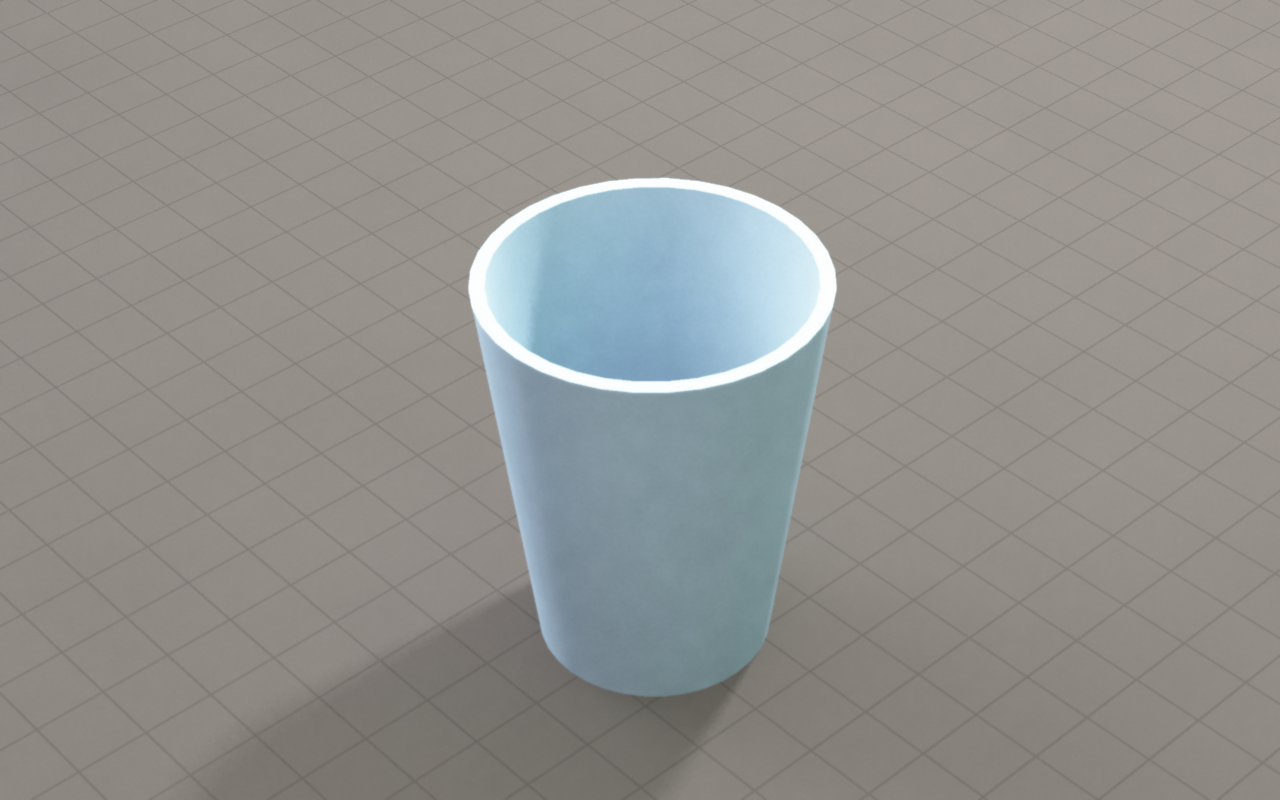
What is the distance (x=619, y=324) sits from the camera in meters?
0.533

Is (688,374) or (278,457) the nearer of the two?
(688,374)

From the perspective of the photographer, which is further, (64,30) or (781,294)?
(64,30)

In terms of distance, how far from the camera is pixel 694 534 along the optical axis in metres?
0.492

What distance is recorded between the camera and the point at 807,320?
0.502 metres

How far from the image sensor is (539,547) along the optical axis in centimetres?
51.1

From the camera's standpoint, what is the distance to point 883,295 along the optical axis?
2.106ft

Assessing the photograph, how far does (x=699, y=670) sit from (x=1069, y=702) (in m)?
0.080

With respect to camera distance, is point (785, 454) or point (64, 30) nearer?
point (785, 454)

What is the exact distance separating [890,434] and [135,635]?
0.186 m

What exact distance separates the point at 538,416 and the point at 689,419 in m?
0.031

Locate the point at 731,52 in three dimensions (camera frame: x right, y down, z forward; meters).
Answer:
(0.028, -0.105, 0.741)

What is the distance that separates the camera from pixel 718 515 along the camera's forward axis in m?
0.490

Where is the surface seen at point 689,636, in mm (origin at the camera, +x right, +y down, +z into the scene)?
(10, 50, 514)

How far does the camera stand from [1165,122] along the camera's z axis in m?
0.708

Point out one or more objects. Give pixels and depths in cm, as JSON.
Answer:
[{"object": "cup", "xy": [653, 464], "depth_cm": 47.6}]

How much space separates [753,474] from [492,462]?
11.8 centimetres

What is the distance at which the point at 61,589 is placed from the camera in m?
0.556
